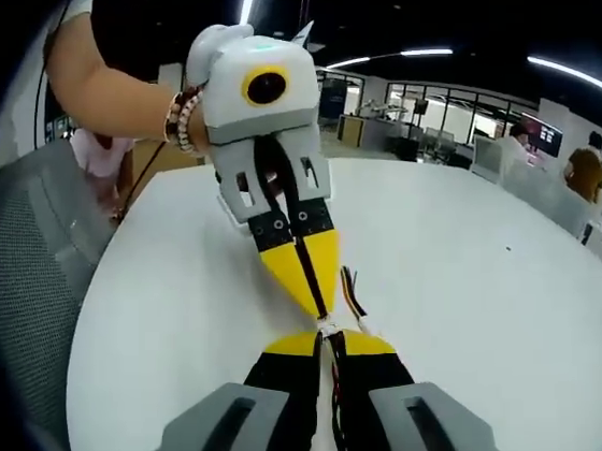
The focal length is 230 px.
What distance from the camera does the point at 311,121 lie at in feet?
0.479

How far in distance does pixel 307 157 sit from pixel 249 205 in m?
0.050

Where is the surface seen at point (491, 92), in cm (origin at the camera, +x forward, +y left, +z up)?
(306.4, -419.2, 312.0)

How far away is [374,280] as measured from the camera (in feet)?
0.682

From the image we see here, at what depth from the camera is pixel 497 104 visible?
308.4cm

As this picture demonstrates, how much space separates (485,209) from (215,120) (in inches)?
22.48

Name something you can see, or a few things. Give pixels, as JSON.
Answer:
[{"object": "bracelet", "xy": [183, 116]}]

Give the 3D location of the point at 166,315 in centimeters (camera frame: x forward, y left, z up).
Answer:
(15.5, 11.5, -7.3)

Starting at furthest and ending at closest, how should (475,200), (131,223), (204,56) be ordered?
(475,200) > (131,223) > (204,56)

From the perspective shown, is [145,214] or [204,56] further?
[145,214]

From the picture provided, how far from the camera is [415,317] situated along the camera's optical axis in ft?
0.546

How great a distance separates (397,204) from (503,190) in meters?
0.714

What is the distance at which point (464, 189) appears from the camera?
530mm

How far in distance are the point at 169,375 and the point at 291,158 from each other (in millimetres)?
174

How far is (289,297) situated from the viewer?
0.186 metres

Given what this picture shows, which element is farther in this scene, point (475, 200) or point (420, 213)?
point (475, 200)

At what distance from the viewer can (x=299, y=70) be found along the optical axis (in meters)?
0.104

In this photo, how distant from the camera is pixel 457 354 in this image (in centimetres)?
12.7
